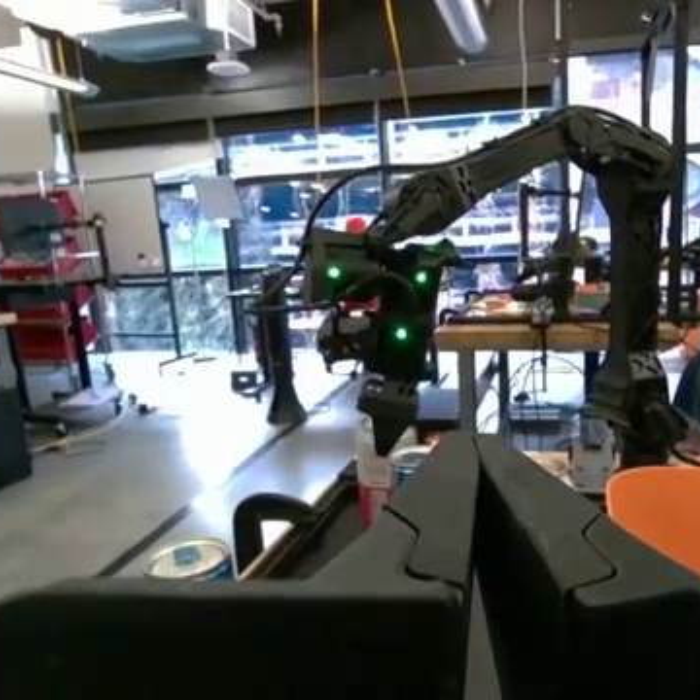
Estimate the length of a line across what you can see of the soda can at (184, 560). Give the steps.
Actual size ≈ 5.2 cm
Opposite edges: (150, 560), (232, 560)
Size in pixels = 232 - 150 = 82 px
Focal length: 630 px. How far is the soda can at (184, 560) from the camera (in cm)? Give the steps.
Distance from the camera = focal length · actual size / size in pixels = 630 · 5.2 / 82 = 40.0 cm
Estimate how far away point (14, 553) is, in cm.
255.1
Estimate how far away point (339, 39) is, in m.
4.625
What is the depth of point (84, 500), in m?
3.024
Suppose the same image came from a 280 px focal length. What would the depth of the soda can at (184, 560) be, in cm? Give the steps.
Distance from the camera = focal length · actual size / size in pixels = 280 · 5.2 / 82 = 17.8 cm
